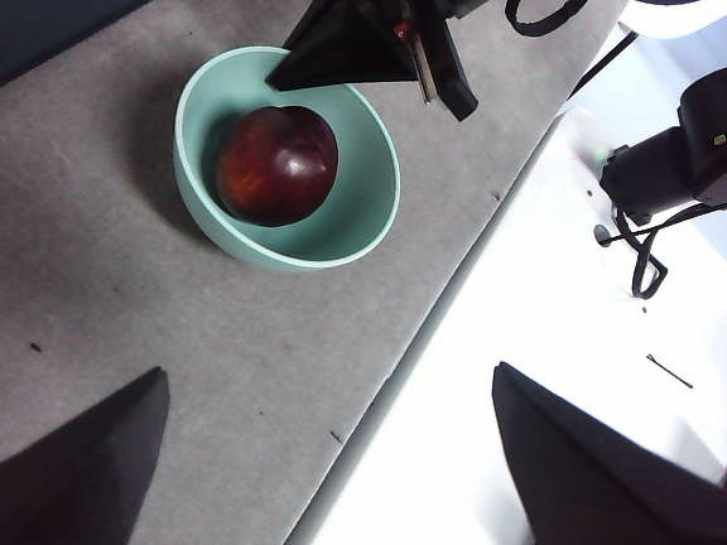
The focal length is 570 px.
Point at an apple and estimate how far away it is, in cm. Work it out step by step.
Location: (277, 157)
Edges: (216, 166), (336, 166)
Apparent size = 336 − 216 = 120 px
True size ≈ 6.1 cm
Distance from the camera = focal length × true size / apparent size = 570 × 6.1 / 120 = 29.0 cm
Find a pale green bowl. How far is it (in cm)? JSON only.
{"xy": [355, 217], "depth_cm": 32.0}
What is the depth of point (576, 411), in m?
0.098
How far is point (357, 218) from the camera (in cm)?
31.7
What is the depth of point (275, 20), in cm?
37.7
